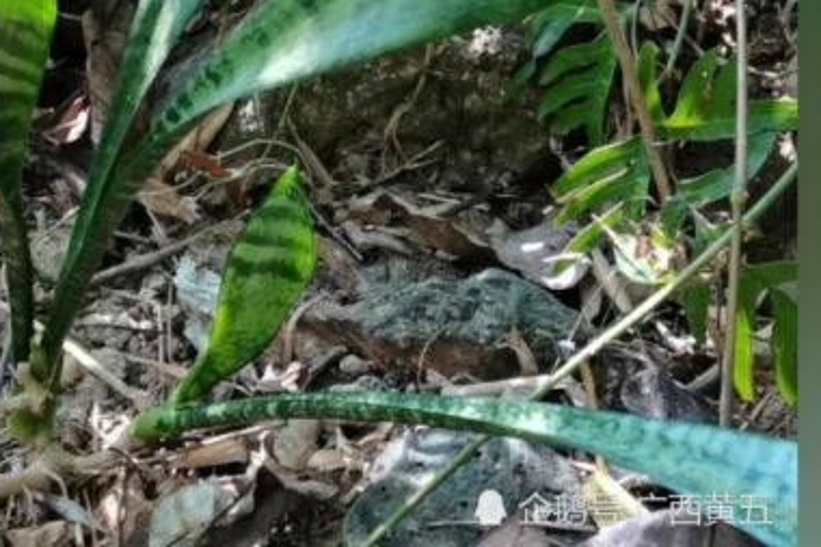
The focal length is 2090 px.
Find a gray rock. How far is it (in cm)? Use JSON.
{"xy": [422, 119], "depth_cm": 108.8}
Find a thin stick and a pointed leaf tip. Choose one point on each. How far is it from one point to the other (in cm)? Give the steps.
Thin stick: pixel (737, 180), depth ≈ 104.9 cm
Pointed leaf tip: pixel (258, 286), depth ≈ 103.6 cm
Gap in the image plane ≈ 24.7 cm
Depth gap = 104.9 - 103.6 = 1.3 cm
Straight-line distance = sqrt(gap in the image plane^2 + depth gap^2) = sqrt(24.7^2 + 1.3^2) = 24.7 cm
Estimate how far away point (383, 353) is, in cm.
108.2
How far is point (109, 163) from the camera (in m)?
1.022
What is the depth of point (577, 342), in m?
1.070
